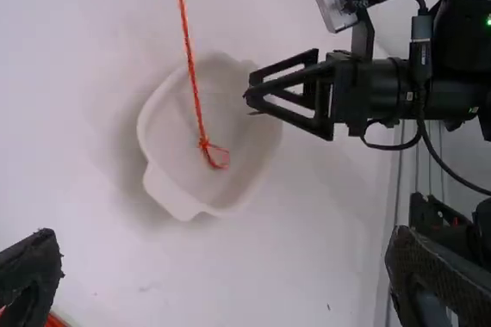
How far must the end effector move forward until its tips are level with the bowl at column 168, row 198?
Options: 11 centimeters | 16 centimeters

16 centimeters

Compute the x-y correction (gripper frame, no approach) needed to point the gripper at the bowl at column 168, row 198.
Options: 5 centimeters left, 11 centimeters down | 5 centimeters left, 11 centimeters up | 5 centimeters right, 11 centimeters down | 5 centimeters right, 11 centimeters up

5 centimeters left, 11 centimeters down

